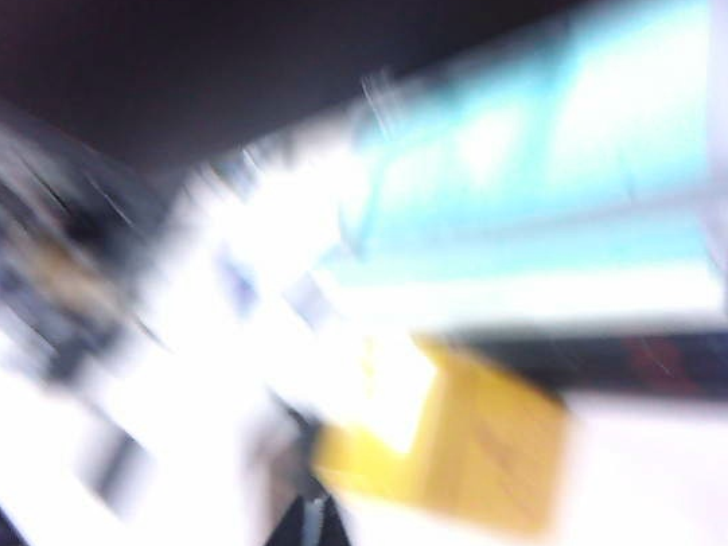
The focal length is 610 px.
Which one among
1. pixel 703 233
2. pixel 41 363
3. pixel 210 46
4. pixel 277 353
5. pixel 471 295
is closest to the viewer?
pixel 703 233

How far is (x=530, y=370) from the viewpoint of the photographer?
0.375 m

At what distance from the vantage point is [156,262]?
92.2 centimetres

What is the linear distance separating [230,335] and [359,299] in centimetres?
28.9

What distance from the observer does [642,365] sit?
0.322 m

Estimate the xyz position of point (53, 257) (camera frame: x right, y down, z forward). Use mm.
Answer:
(-562, -28, 1117)

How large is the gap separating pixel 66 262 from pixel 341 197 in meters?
0.851

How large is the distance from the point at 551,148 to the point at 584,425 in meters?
0.162

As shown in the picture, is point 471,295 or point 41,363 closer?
point 471,295

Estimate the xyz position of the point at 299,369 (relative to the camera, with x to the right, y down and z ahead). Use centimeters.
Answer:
(-6.0, 9.0, 57.3)

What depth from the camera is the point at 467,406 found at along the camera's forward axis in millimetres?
301

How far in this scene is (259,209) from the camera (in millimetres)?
762

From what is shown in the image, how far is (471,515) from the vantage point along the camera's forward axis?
11.86 inches

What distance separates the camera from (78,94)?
0.396m

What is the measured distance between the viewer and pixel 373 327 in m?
0.458

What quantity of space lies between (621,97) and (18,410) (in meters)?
1.031

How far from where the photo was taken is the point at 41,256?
1.122 metres

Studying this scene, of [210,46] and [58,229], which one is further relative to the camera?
[58,229]

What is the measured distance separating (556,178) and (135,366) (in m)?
0.657

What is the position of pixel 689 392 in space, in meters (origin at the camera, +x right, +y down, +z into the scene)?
(0.169, 0.062, 0.317)

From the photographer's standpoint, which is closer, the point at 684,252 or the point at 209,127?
the point at 684,252

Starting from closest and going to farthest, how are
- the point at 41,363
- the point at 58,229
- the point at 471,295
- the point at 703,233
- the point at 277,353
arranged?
the point at 703,233, the point at 471,295, the point at 277,353, the point at 41,363, the point at 58,229

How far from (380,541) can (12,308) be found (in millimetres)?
1092
